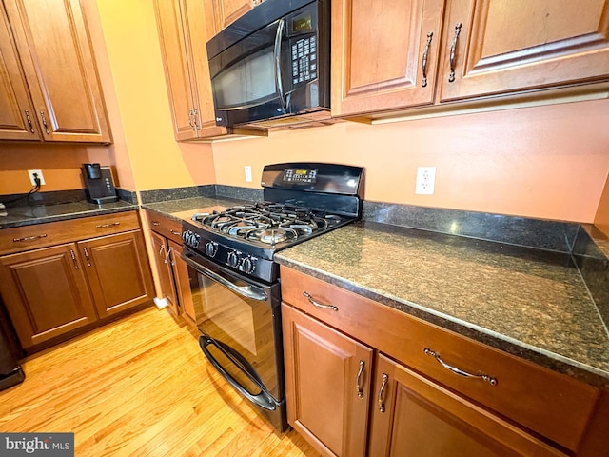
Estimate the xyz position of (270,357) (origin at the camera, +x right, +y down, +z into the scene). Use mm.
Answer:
(-138, 526, 1027)

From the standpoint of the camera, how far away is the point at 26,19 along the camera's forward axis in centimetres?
154

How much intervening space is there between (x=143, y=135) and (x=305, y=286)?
1762 mm

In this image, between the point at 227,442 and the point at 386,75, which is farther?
the point at 227,442

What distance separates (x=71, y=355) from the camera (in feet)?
5.46

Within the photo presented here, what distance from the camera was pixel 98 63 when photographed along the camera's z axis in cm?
177

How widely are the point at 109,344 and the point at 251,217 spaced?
1457mm

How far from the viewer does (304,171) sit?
1448 mm

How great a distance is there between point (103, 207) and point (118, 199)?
25cm

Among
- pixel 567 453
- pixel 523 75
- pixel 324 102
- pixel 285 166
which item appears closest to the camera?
pixel 567 453

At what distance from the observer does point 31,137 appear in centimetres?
165

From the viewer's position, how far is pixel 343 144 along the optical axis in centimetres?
132

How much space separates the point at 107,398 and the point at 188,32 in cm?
211

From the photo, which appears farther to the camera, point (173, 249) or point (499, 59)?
point (173, 249)

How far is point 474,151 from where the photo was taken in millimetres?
957

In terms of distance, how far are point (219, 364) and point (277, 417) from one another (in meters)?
0.43

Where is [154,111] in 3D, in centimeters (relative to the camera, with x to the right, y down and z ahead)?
(-110, -86, 185)

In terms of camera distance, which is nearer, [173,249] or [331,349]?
[331,349]

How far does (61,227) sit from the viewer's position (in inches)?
63.0

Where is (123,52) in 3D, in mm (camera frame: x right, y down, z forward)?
(-1201, -1163, 1669)

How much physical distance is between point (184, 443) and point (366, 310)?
113 cm

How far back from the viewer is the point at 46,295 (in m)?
1.62

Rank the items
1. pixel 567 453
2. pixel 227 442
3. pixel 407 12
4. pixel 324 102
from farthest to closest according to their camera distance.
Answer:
pixel 227 442 > pixel 324 102 > pixel 407 12 > pixel 567 453
